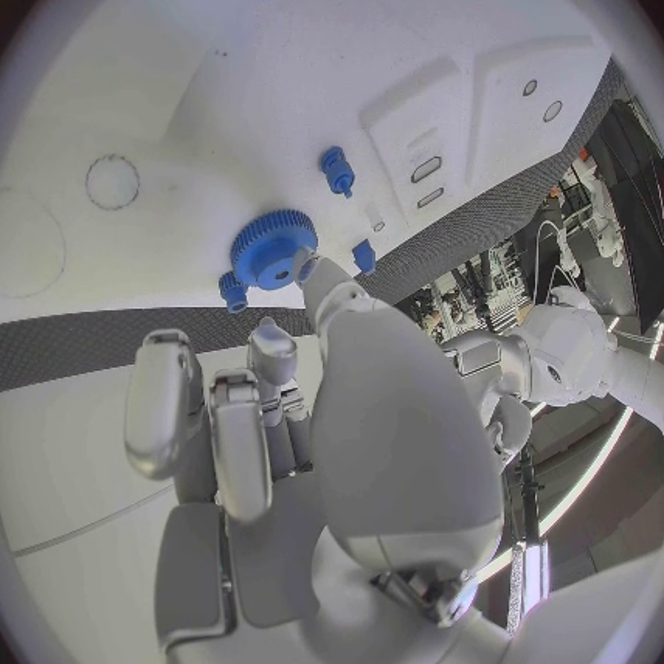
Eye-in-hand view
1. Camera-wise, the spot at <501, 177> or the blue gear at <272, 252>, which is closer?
blue gear at <272, 252>
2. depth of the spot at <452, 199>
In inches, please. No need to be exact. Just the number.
7
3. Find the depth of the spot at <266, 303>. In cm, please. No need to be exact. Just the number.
25
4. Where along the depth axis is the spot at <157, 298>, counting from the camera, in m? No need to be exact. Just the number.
0.13
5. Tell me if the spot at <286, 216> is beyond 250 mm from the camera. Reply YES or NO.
NO
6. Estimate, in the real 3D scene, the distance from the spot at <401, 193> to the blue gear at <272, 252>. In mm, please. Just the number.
102
